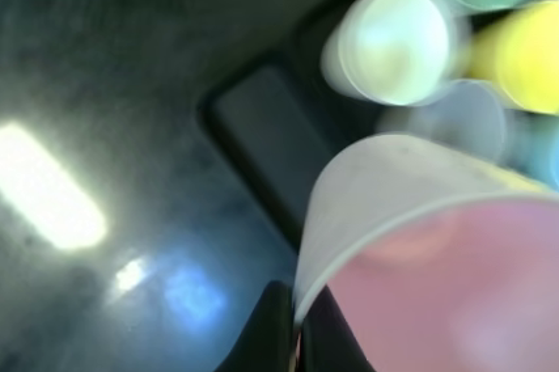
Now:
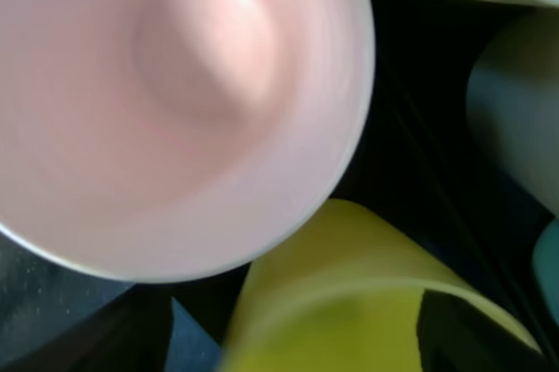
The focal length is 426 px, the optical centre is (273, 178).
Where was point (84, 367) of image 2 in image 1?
on the gripper
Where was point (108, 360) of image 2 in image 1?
on the gripper
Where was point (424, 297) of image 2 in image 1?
on the gripper
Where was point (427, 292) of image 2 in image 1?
on the gripper
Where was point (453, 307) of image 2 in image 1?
on the gripper
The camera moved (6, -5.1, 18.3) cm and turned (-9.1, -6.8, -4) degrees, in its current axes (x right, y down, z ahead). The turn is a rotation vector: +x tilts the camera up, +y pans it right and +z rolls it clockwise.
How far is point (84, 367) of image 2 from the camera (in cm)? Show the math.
Match in image 1: it moves with the camera, so can't triangulate
Depth by eye ≈ 6.4 cm
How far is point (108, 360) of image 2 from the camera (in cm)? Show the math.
Match in image 1: it moves with the camera, so can't triangulate
Depth by eye ≈ 6.8 cm
